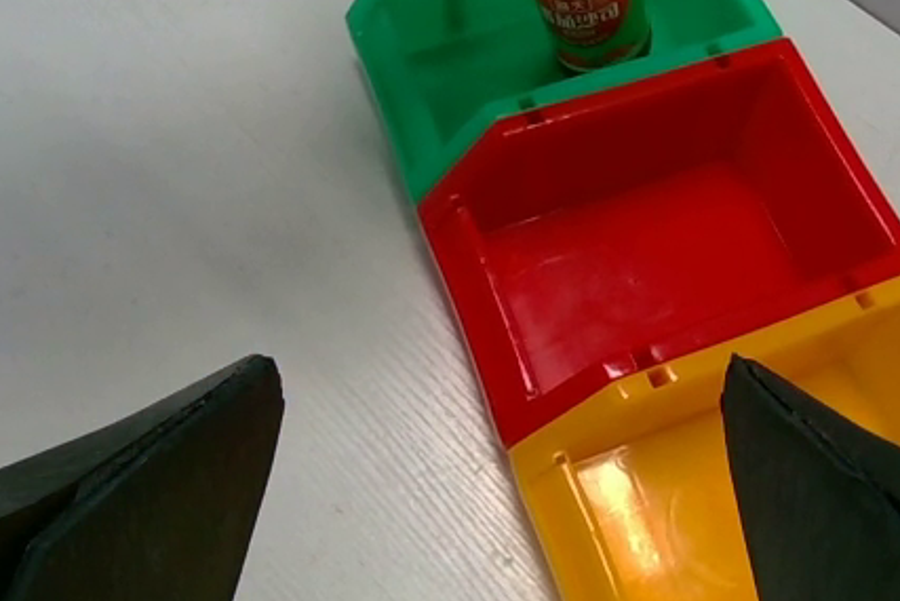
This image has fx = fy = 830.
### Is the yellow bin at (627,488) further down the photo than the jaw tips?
yes

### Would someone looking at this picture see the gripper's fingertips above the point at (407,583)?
yes

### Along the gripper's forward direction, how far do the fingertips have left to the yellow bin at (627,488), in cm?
approximately 7.6 centimetres

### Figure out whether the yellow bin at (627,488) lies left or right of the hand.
right

